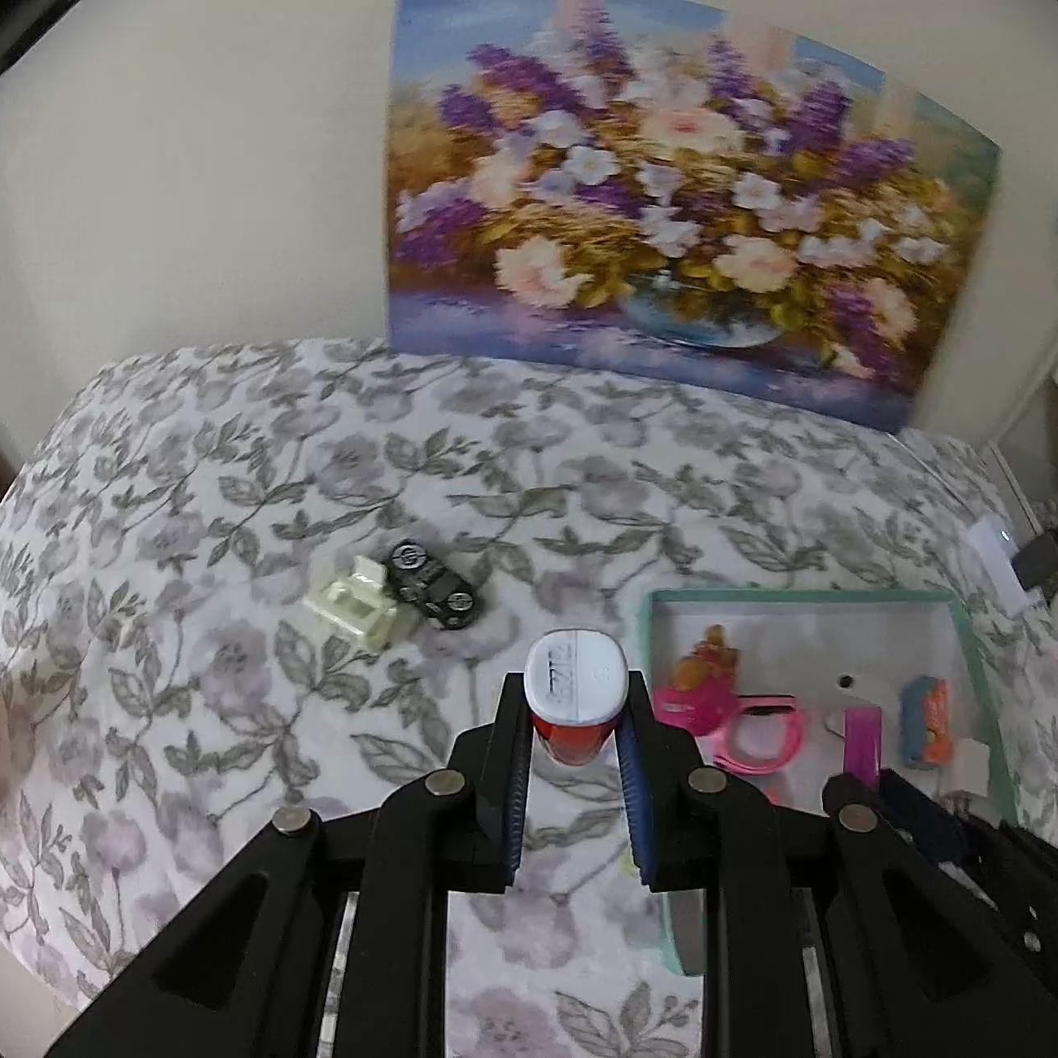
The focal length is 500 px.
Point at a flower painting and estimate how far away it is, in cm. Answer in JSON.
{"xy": [683, 202], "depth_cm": 35.3}
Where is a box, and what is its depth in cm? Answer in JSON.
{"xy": [969, 644], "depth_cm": 31.7}
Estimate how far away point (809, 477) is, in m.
0.428
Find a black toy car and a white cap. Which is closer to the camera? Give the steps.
Black toy car: pixel (433, 583), depth ≈ 30.2 cm
White cap: pixel (570, 680), depth ≈ 9.8 cm
Depths: 9.8 < 30.2
Closer to the camera: white cap
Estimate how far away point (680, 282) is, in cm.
41.2
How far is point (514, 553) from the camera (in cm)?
34.8
